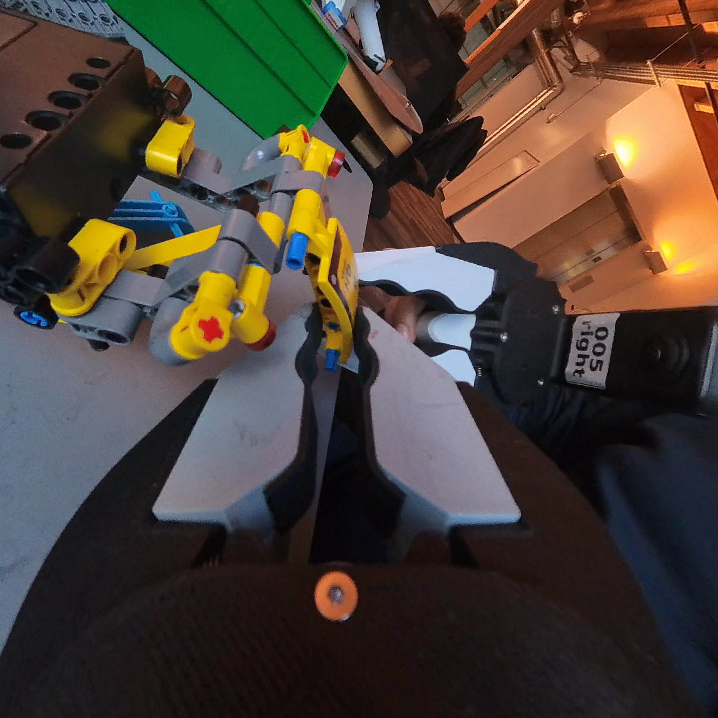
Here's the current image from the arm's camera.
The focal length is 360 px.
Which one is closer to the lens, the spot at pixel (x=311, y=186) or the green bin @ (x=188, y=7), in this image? spot at pixel (x=311, y=186)
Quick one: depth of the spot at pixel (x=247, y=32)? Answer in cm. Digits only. 25.9
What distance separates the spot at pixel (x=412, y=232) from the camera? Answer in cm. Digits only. 369.5
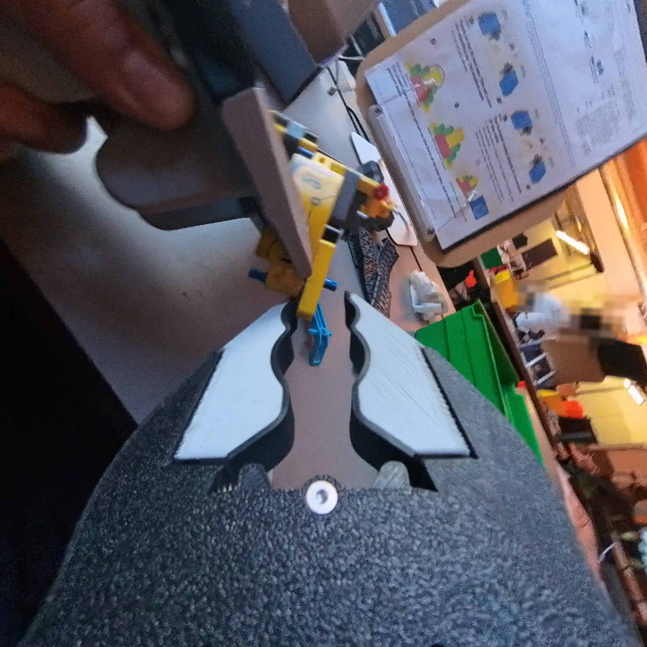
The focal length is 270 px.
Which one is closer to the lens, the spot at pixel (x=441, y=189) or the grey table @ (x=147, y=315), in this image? grey table @ (x=147, y=315)
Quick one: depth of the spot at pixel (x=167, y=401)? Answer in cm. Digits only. 7.6
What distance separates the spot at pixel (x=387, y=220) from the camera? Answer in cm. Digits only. 42.2
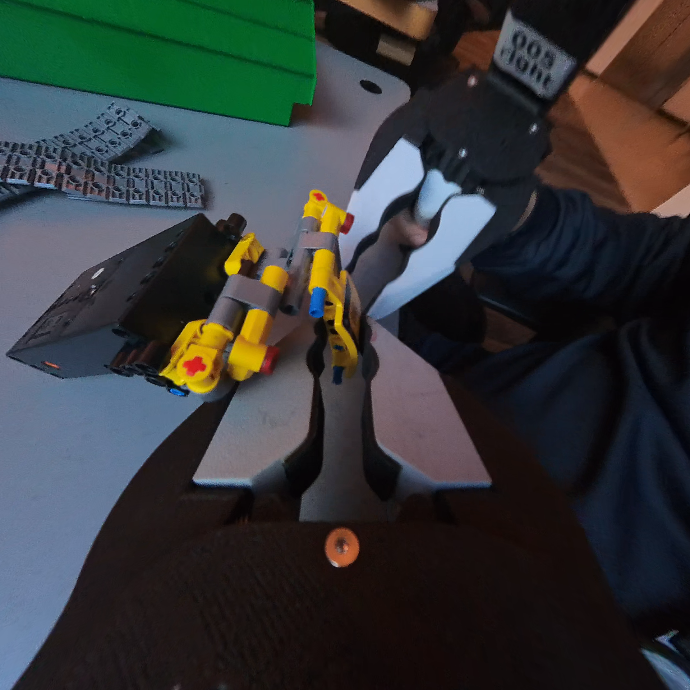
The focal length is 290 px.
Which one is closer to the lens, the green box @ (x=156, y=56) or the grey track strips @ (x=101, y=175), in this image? grey track strips
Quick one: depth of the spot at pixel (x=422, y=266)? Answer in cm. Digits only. 16.0
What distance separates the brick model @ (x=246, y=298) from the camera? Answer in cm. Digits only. 7.9
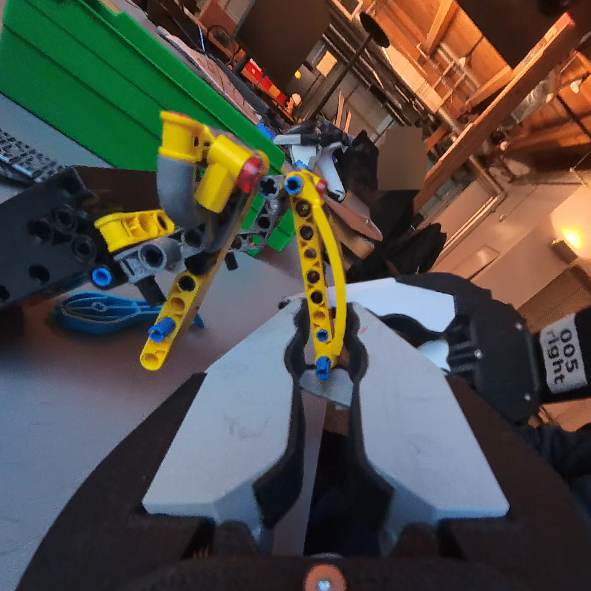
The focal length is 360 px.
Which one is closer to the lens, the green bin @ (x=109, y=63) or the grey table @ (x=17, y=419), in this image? grey table
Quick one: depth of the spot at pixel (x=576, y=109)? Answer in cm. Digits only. 449.5
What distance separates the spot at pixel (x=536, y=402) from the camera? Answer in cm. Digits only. 19.2
